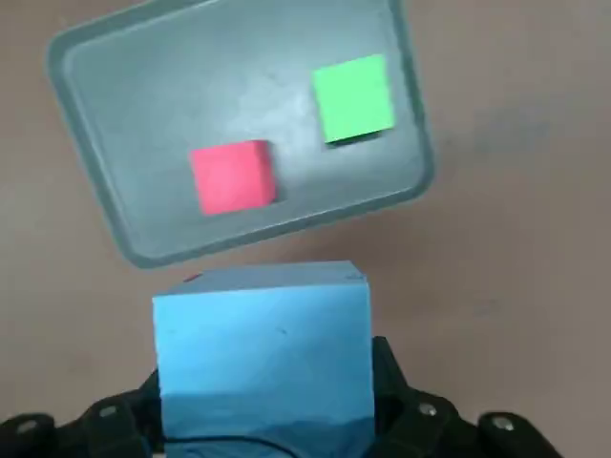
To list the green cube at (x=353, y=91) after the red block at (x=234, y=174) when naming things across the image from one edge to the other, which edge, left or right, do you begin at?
left
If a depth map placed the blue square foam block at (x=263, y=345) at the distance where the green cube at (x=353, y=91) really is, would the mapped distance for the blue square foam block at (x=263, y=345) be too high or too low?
too high
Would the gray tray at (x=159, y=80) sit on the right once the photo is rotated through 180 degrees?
yes
